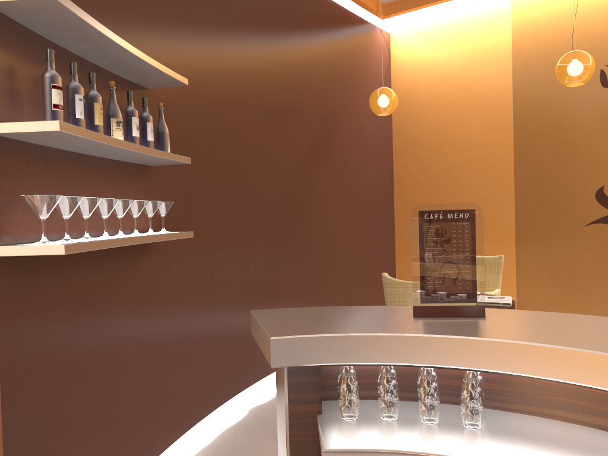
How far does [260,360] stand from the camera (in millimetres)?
4445

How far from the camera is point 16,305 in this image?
1929mm

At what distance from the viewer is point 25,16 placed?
6.32 feet

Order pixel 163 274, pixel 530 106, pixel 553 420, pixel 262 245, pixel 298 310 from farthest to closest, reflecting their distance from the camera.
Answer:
1. pixel 530 106
2. pixel 262 245
3. pixel 163 274
4. pixel 298 310
5. pixel 553 420

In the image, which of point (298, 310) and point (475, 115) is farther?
point (475, 115)

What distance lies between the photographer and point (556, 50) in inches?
222

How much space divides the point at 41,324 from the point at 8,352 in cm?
22

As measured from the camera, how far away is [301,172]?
16.9ft

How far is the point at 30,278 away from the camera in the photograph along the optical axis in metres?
2.02

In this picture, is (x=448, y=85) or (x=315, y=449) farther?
(x=448, y=85)

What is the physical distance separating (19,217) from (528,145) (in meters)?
5.35

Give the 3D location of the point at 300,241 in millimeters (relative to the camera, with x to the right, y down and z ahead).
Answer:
(-37, 129, 5103)

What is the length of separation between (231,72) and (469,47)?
11.2ft

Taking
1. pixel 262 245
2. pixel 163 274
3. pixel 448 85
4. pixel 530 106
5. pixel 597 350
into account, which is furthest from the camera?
pixel 448 85

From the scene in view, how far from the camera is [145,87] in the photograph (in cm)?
302

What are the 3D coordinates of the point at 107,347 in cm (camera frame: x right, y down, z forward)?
(-97, 59, 258)

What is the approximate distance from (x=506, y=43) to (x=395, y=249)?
109 inches

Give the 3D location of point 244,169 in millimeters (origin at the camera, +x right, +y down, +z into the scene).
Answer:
(-482, -473, 4256)

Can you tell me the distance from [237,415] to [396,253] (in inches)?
141

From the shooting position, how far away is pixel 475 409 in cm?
158

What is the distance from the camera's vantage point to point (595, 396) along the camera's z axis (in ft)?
5.18

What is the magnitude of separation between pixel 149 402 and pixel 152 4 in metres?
2.32
